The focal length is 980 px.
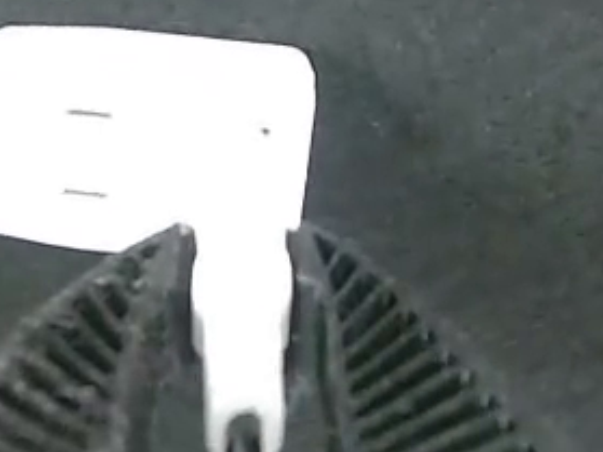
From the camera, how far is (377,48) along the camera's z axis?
15.0cm

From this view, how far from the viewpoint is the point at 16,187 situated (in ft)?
0.494

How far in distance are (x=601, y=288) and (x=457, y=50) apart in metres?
0.051

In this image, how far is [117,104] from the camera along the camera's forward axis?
0.142 metres

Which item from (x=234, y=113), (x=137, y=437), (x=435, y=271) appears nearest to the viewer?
(x=137, y=437)

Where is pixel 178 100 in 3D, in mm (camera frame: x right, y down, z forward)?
(-18, -18, 140)

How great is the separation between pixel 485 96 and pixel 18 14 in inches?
2.90

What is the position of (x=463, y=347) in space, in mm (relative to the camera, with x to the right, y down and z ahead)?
(18, 13, 109)

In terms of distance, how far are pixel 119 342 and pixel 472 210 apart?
74mm

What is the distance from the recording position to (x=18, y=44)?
14.6 cm

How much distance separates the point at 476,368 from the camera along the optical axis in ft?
0.344

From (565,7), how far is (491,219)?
1.47 inches

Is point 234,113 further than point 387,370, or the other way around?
point 234,113

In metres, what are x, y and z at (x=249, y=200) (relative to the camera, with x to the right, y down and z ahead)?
(-0.007, -0.004, 0.133)

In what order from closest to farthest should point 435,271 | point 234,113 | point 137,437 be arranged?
point 137,437 < point 234,113 < point 435,271

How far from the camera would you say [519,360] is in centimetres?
17.8

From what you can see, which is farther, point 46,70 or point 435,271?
point 435,271

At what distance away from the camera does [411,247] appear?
16.7cm

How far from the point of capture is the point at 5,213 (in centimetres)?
15.3

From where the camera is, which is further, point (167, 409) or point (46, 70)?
point (167, 409)

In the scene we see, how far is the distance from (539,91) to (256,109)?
4.7 centimetres

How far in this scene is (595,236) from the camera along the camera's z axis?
16.6cm
